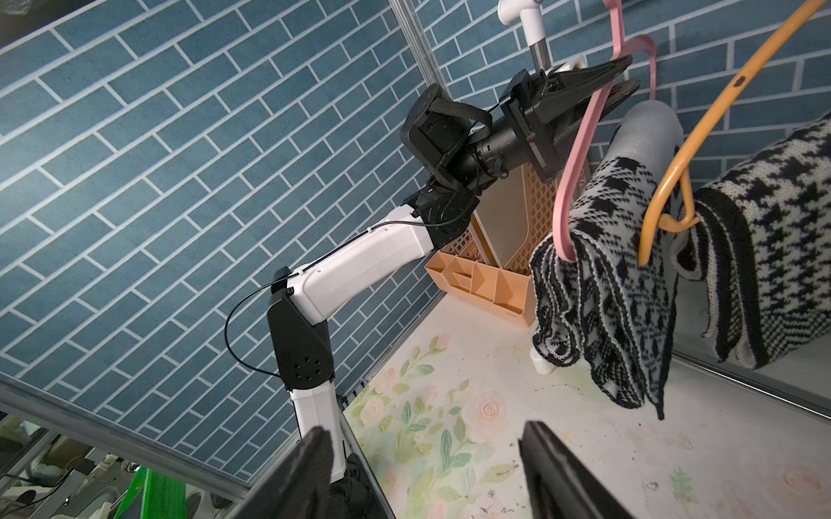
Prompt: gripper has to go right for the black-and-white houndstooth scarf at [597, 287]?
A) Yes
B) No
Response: A)

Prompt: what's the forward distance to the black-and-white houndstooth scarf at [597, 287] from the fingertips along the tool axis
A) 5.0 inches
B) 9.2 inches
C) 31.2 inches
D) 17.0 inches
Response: A)

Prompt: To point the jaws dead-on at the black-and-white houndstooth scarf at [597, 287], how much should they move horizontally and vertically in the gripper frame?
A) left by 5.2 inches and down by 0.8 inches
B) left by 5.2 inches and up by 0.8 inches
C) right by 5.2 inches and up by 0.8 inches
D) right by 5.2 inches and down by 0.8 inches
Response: D)

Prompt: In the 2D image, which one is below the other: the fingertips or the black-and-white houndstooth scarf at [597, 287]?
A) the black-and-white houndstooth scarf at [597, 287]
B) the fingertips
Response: B)

